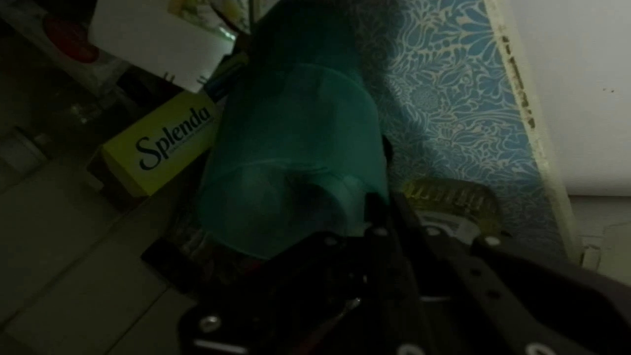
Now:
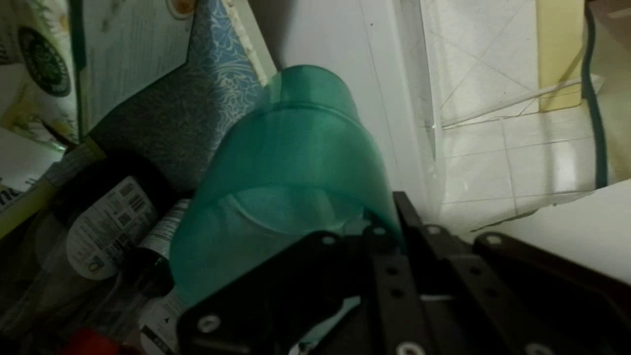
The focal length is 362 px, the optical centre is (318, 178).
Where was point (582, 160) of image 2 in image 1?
out of view
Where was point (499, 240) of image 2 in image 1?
on the gripper
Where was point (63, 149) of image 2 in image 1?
[233, 38]
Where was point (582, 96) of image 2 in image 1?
out of view
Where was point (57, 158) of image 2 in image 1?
[228, 49]
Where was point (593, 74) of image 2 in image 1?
out of view
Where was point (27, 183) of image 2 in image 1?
[199, 82]
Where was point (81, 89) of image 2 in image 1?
out of view
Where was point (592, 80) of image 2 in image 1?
out of view
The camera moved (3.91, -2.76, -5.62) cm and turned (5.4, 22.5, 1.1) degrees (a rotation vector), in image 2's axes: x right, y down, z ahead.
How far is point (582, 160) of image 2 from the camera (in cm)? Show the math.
Match in image 1: out of view, so can't triangulate
Estimated depth ≈ 46.5 cm
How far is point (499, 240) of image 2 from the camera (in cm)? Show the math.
Match in image 1: it moves with the camera, so can't triangulate
Estimated depth ≈ 12.0 cm
